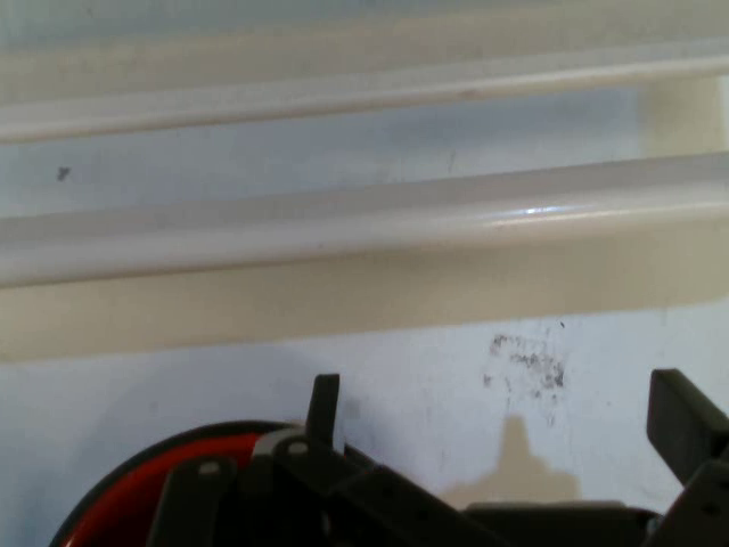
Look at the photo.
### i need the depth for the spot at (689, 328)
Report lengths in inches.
approx. 11.9 inches

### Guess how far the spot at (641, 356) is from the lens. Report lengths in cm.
approx. 30.2 centimetres

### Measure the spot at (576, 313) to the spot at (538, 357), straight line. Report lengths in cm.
approx. 2.6 centimetres

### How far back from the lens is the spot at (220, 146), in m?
approx. 0.335 metres

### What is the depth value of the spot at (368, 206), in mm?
approx. 217 millimetres

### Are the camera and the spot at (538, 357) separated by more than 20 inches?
no

